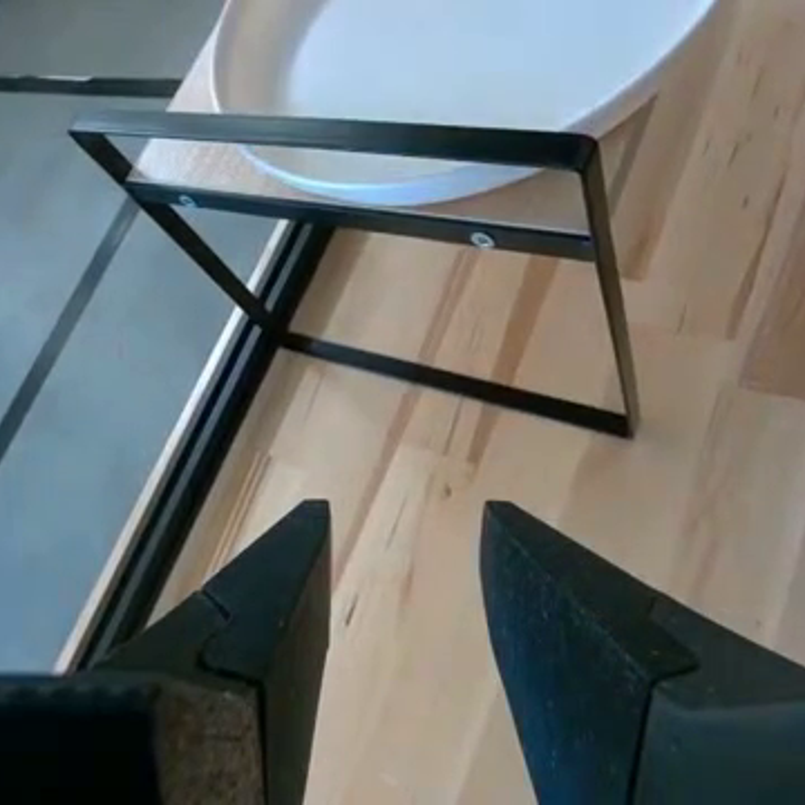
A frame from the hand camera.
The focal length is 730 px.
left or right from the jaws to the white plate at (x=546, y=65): right
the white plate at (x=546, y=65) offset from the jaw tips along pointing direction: 0.16 m
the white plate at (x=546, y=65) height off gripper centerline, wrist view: 0.08 m up
